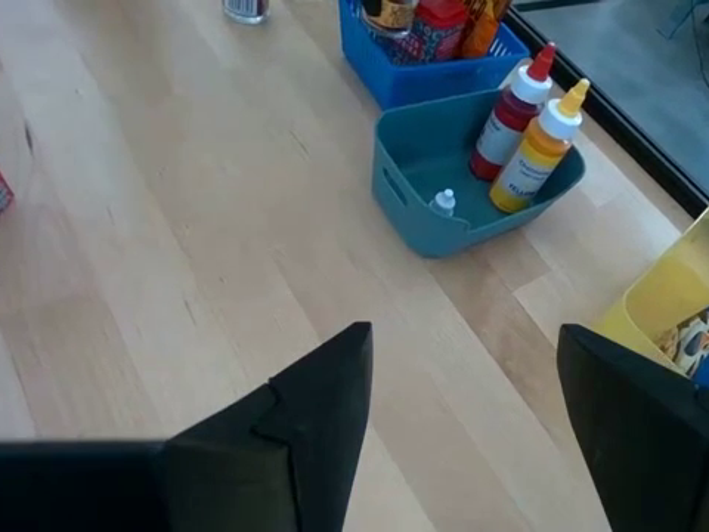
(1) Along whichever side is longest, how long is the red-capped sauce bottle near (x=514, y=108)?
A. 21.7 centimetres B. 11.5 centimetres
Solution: B. 11.5 centimetres
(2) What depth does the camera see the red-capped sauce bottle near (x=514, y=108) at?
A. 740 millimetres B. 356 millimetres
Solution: B. 356 millimetres
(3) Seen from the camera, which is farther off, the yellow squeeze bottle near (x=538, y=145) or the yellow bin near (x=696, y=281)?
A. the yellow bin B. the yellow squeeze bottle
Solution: A. the yellow bin
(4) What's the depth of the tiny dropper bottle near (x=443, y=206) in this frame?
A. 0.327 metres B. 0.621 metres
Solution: A. 0.327 metres
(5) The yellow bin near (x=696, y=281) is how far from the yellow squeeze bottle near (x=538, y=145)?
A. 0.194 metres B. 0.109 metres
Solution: A. 0.194 metres
